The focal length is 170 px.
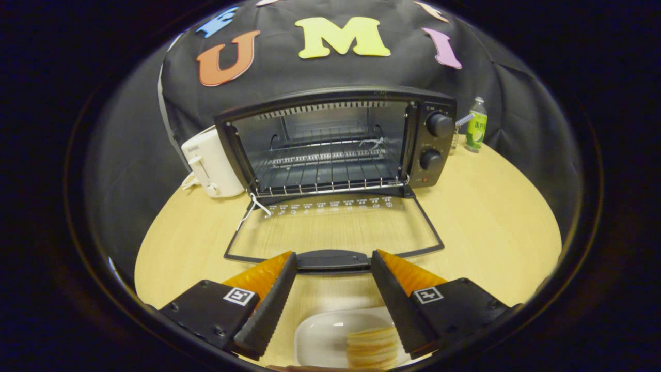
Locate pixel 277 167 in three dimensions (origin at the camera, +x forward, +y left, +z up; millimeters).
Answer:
(313, 110, 56)

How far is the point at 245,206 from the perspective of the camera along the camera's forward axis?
0.287 m

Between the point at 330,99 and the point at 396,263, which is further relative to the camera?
the point at 330,99

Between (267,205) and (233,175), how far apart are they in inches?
3.74

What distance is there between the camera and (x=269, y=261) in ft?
0.397

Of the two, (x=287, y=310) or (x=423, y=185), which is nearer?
(x=287, y=310)

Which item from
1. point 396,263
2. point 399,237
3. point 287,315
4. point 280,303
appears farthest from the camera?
point 399,237

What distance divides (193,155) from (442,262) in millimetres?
446

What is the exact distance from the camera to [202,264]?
184 mm

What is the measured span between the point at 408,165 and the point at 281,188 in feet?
0.649

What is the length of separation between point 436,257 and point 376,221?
109 millimetres

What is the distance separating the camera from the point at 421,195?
0.918ft

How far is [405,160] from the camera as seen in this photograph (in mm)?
233

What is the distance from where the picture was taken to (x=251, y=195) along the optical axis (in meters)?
0.239

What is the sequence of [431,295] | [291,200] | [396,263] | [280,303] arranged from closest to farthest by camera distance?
[431,295], [280,303], [396,263], [291,200]

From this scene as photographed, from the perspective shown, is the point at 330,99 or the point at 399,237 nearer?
the point at 330,99

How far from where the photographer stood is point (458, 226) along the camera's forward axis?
0.702 feet

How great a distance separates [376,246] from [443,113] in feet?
0.745

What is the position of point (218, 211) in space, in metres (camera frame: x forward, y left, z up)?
(0.279, 0.231, -0.043)

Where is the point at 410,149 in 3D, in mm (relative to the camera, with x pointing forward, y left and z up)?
(216, -108, 71)

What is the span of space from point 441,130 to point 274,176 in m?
0.277

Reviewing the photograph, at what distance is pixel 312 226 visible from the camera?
0.244 m

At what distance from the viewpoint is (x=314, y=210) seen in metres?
0.270
